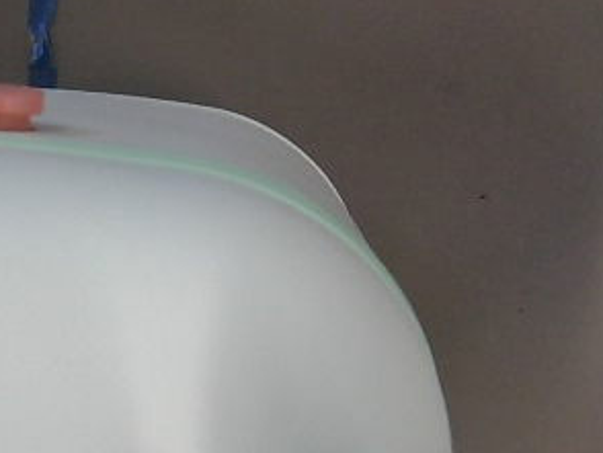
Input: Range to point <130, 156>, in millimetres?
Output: ~167mm
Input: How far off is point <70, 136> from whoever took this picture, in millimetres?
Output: ~181mm
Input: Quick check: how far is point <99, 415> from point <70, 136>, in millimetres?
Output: ~59mm
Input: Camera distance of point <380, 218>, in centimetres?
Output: ~33.1cm
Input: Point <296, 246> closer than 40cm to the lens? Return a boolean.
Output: true
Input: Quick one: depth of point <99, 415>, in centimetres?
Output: ~14.9cm
